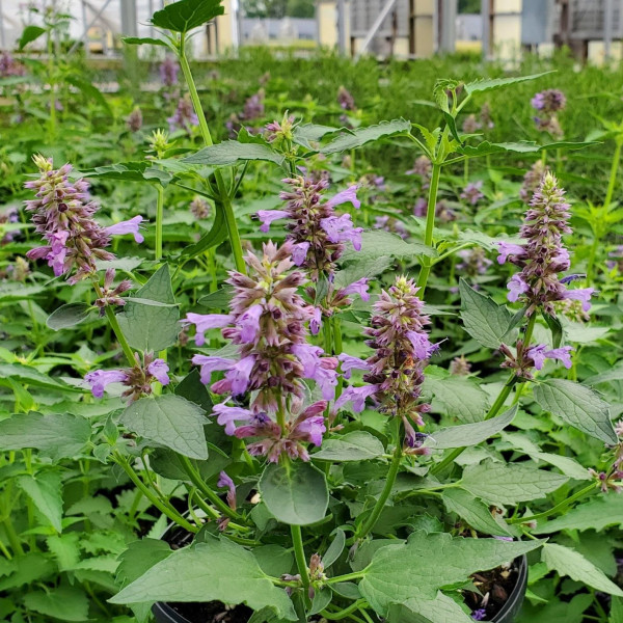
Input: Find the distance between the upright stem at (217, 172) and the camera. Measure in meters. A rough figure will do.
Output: ~0.61 meters.
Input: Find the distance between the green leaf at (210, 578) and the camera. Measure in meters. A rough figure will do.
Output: ~0.48 meters.
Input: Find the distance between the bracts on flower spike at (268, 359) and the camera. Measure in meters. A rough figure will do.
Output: ~0.46 meters.
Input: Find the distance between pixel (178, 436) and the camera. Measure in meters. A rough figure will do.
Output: ~0.50 meters.
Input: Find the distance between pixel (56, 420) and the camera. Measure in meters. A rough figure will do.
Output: ~0.56 meters.
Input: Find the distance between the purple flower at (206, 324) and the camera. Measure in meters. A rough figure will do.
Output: ~0.49 meters.
